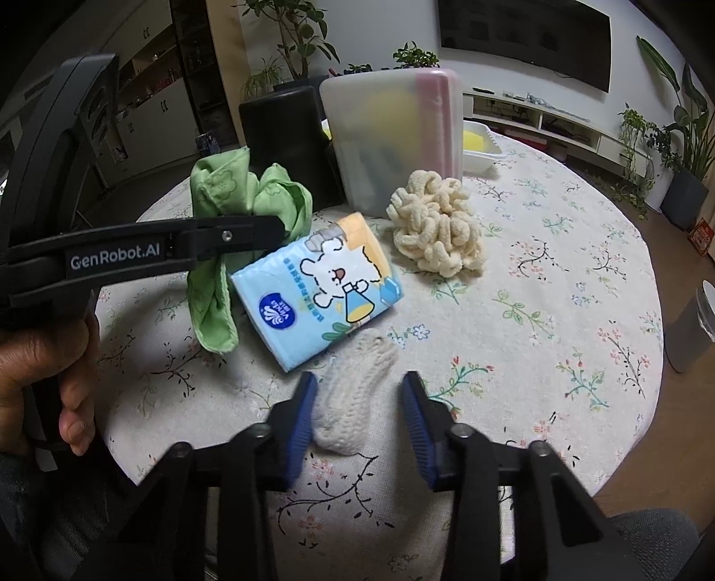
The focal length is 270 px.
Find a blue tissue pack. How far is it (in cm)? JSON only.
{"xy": [309, 293], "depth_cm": 12.4}
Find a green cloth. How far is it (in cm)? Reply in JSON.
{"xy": [224, 188], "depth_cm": 10.9}
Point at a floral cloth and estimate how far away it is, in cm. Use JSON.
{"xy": [549, 346], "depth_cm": 13.0}
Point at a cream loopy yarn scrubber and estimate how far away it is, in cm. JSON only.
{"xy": [430, 212], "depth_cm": 16.1}
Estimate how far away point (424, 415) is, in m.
0.087
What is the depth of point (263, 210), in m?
0.126
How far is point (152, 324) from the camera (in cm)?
17.0
